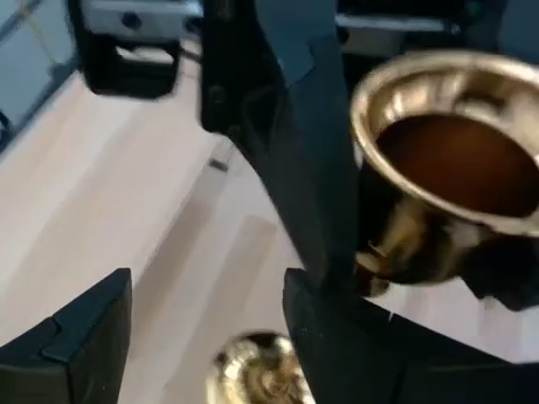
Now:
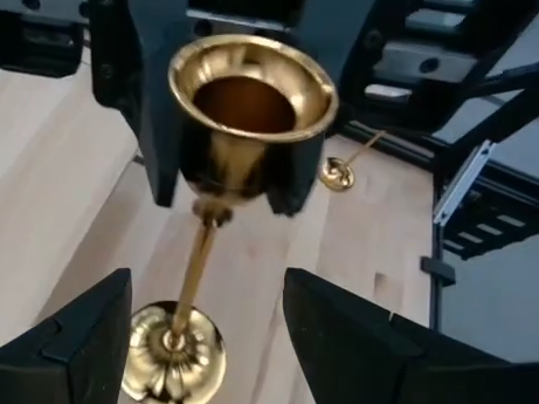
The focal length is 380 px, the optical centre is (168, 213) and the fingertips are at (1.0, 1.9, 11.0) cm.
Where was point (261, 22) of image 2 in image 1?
[413, 22]
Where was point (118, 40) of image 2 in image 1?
[235, 58]
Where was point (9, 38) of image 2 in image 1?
[106, 61]
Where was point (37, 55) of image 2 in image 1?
[132, 76]
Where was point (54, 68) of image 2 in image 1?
[149, 88]
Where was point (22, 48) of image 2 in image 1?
[117, 70]
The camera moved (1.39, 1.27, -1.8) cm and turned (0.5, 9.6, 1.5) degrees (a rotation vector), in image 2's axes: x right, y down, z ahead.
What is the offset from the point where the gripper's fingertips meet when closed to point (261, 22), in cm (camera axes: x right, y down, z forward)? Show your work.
Match in image 1: (413, 22)
Lens distortion: small
Without the rotation = (413, 22) rotated by (-0.5, -9.6, -1.5) degrees = (326, 37)
Parallax in x = 326 - 261 = 65 px
Pixels from centre = 326 - 168 = 158 px
Depth = (focal length * move right - pixels from centre * move ahead) / parallax = (380 * 1.39 - 158 * (-1.8)) / 65 = (528.2 - (-284.4)) / 65 = 812.6 / 65 = 12.5 cm
Right of the camera = (x - centre x) * depth / focal length = (261 - 168) * 12.5 / 380 = 3.1 cm
Down from the camera = (y - centre y) * depth / focal length = (22 - 213) * 12.5 / 380 = -6.3 cm
Offset = (right, down, depth) - fingertips = (3.1, -6.3, 12.5) - (1.0, 1.9, 11.0) = (2.1, -8.2, 1.5) cm
If I closed now, would that point be between the fingertips? no
